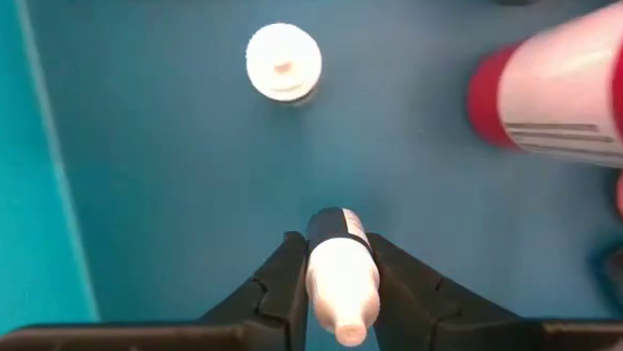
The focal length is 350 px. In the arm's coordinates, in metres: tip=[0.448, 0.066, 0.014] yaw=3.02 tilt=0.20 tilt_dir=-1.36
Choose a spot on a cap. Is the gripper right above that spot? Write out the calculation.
Cap: at (335, 248)
Spot straight below the gripper: (334, 244)
Offset right in the picture ≈ -0.001 m
Offset up in the picture ≈ 0.007 m
Picture right, in the arm's axes = (cos(yaw), sin(yaw)) = (cos(3.02), sin(3.02)) = (-0.993, 0.121)
Picture up, in the arm's axes = (-sin(yaw), cos(yaw)) = (-0.121, -0.993)
Move = offset right × picture right + offset up × picture up = -0.001 × (-0.993, 0.121) + 0.007 × (-0.121, -0.993) = (0.000, -0.007) m
New position = tip + move = (0.448, 0.066) + (0.000, -0.007) = (0.448, 0.059) m
Distance to move = √(0.000² + (-0.007)²) = 0.007 m
Lined up (within 0.02 m)? 0.007 < 0.02, so yes
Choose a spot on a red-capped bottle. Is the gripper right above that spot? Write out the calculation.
Red-capped bottle: at (558, 92)
Spot straight below the gripper: (334, 244)
Offset right in the picture ≈ 0.045 m
Offset up in the picture ≈ 0.044 m
Picture right, in the arm's axes = (cos(yaw), sin(yaw)) = (cos(3.02), sin(3.02)) = (-0.993, 0.121)
Picture up, in the arm's axes = (-sin(yaw), cos(yaw)) = (-0.121, -0.993)
Move = offset right × picture right + offset up × picture up = 0.045 × (-0.993, 0.121) + 0.044 × (-0.121, -0.993) = (-0.050, -0.038) m
New position = tip + move = (0.448, 0.066) + (-0.050, -0.038) = (0.398, 0.028) m
Distance to move = √((-0.050)² + (-0.038)²) = 0.063 m
Lined up (within 0.02 m)? 0.063 ≥ 0.02, so no
